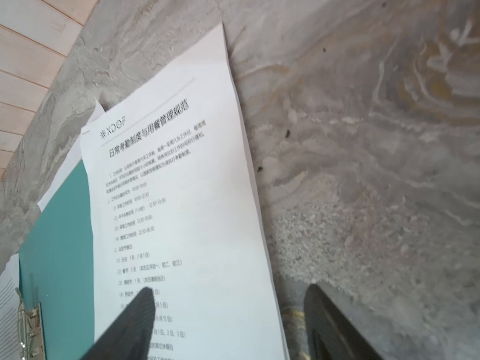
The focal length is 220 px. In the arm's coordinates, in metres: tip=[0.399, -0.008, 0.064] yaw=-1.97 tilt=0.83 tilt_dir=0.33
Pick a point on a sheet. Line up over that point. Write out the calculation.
Sheet: pixel (177, 222)
Where the gripper would land: (271, 269)
Error right in the image ≈ -0.080 m
Error up in the image ≈ 0.023 m
Image right, in the arm's axes = (cos(yaw), sin(yaw)) = (cos(-1.97), sin(-1.97)) = (-0.389, -0.921)
Image up, in the arm's axes = (-sin(yaw), cos(yaw)) = (0.921, -0.389)
Move = error right × image right + error up × image up = -0.080 × (-0.389, -0.921) + 0.023 × (0.921, -0.389) = (0.052, 0.065) m
Goal = tip + move = (0.399, -0.008) + (0.052, 0.065) = (0.451, 0.057) m
Distance to move = √(0.052² + 0.065²) = 0.083 m
Lined up before the move (within 0.02 m)? 0.083 ≥ 0.02, so no
